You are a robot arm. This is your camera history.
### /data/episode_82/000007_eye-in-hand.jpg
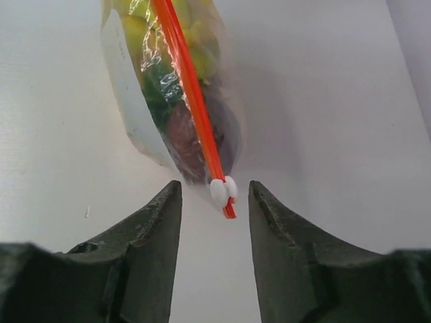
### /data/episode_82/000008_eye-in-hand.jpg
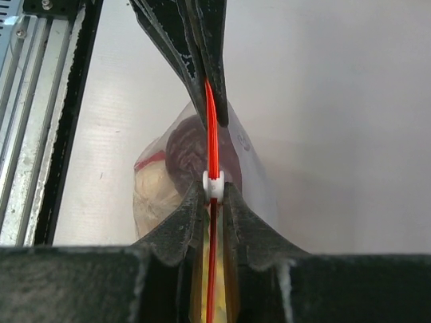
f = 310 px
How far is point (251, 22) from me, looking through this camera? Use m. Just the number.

0.425

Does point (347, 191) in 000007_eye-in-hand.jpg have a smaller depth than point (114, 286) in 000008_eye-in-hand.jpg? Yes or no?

No.

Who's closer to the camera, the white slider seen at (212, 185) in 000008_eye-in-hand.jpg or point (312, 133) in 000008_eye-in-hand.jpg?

white slider seen at (212, 185) in 000008_eye-in-hand.jpg

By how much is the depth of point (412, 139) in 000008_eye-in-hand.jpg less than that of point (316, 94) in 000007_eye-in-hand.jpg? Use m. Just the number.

0.084

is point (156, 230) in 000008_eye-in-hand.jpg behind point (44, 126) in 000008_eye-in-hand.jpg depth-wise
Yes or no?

No.

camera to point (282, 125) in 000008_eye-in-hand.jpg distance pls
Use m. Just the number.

0.399

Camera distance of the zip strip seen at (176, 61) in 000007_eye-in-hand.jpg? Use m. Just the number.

0.177

